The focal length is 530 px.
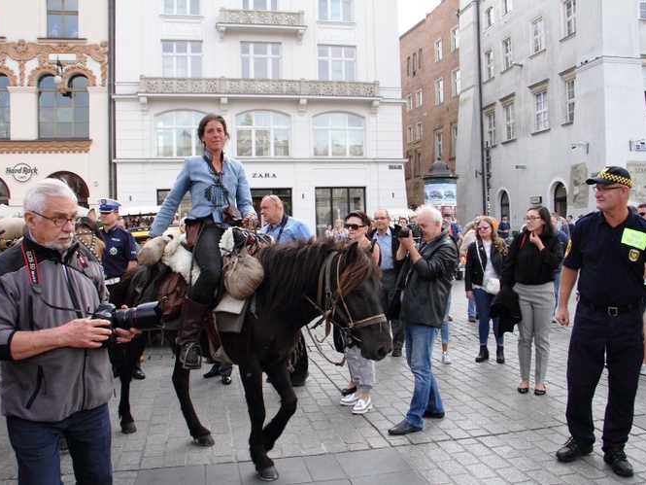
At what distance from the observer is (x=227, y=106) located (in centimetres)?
2693

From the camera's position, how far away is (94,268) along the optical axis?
2925 mm

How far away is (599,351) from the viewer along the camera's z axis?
4.38 meters

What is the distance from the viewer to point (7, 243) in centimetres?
640

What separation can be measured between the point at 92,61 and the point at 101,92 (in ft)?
5.13

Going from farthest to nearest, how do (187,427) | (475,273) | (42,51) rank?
(42,51) > (475,273) > (187,427)

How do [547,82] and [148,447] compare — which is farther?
[547,82]

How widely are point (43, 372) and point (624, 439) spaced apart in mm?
4191

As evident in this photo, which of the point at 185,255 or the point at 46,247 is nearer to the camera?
the point at 46,247

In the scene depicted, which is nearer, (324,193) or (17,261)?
(17,261)

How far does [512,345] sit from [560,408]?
127 inches

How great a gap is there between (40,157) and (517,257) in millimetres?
24914

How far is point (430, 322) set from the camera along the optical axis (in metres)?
4.93

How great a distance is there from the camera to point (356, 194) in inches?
1126

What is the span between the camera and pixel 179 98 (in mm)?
26335

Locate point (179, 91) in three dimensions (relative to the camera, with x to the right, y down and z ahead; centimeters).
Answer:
(-703, -736, 2602)

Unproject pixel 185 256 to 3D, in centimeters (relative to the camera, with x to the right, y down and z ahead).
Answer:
(-122, 12, 472)

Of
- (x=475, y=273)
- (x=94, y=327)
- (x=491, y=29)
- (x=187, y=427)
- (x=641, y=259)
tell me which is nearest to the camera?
(x=94, y=327)

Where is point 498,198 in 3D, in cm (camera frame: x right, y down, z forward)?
(1085, -270, 3280)

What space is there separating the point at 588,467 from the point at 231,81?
2519 cm

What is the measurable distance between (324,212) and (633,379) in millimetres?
24165

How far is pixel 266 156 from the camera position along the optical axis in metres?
27.3

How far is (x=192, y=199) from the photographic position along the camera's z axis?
4.76 meters
